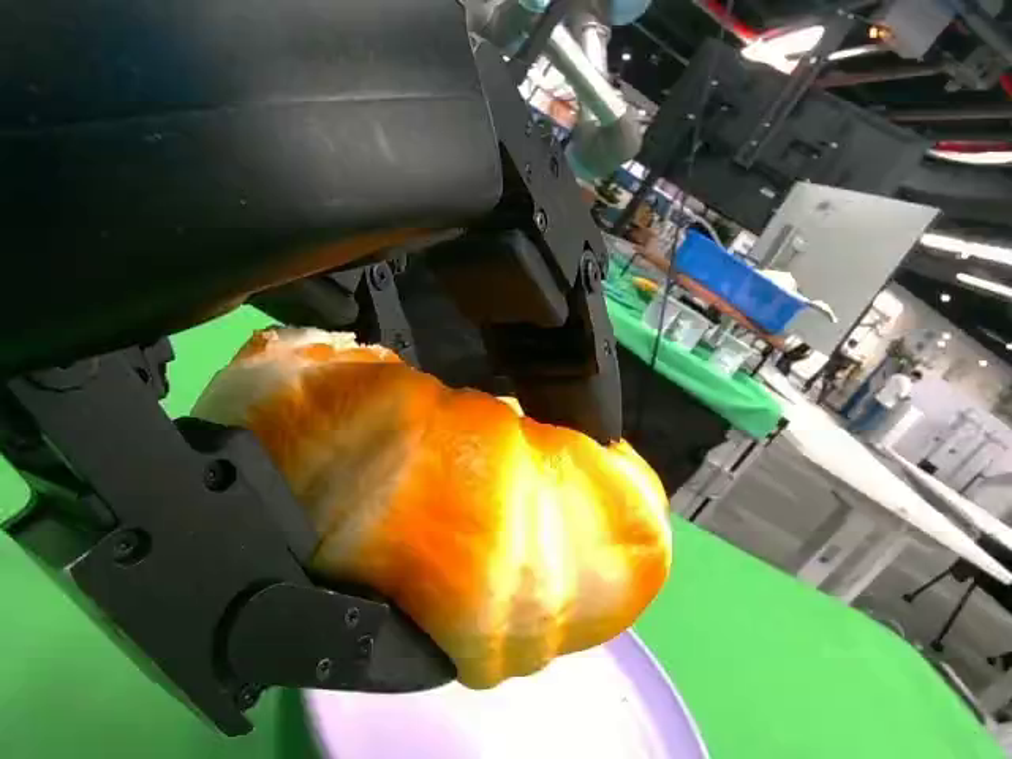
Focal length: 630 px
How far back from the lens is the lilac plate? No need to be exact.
Estimated at 31 cm.

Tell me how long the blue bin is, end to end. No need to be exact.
around 23 cm

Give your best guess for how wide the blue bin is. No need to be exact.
My estimate is 7 cm.

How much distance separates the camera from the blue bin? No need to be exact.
The blue bin sits about 107 cm away.

